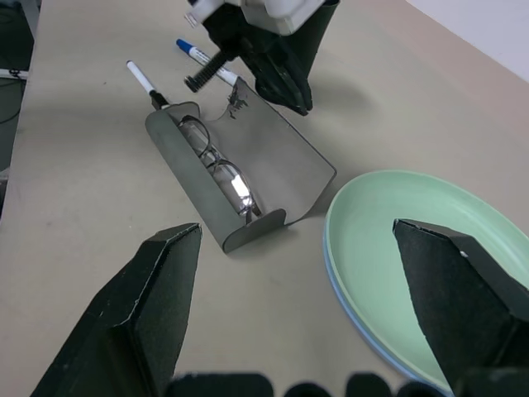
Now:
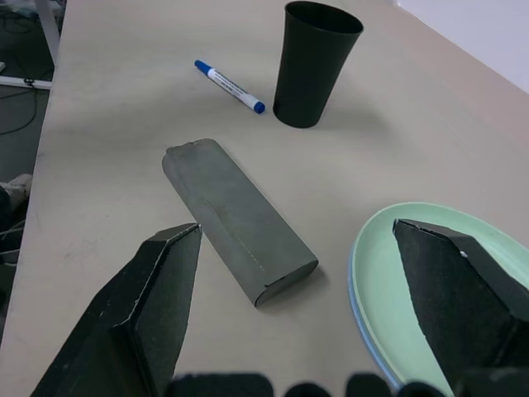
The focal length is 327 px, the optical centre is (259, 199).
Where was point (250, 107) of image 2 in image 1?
[231, 83]
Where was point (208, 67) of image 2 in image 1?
[190, 45]
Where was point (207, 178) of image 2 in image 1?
[186, 148]
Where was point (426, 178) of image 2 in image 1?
[404, 148]
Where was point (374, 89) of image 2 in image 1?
[355, 65]
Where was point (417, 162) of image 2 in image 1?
[396, 134]
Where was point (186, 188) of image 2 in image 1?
[165, 158]
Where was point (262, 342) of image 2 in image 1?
[239, 300]
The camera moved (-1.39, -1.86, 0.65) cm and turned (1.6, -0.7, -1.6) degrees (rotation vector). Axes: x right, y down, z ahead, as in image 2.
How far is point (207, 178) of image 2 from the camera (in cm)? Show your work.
Same point in image 1: (186, 148)
Lens distortion: small
Corrected for the turn = (186, 148) rotated by (-1.6, 0.7, 1.6) degrees = (192, 155)
Parallax in y = 155 − 178 = -23 px
Pixels from centre = 155 − 199 = -44 px
Depth = (focal length × move down − pixels from centre × move ahead) ÷ parallax = (327 × (-1.86) − (-44) × 0.65) ÷ (-23) = (-608.22 − (-28.6)) ÷ (-23) = -579.62 ÷ (-23) = 25.2 cm
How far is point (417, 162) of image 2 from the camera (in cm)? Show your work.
Same point in image 1: (396, 134)
Lens distortion: small
Corrected for the turn = (396, 134) rotated by (-1.6, 0.7, 1.6) degrees = (402, 147)
Parallax in x = 402 − 417 = -15 px
Pixels from centre = 402 − 259 = 143 px
Depth = (focal length × move right − pixels from centre × move ahead) ÷ parallax = (327 × (-1.39) − 143 × 0.65) ÷ (-15) = (-454.53 − 92.95) ÷ (-15) = -547.48 ÷ (-15) = 36.5 cm
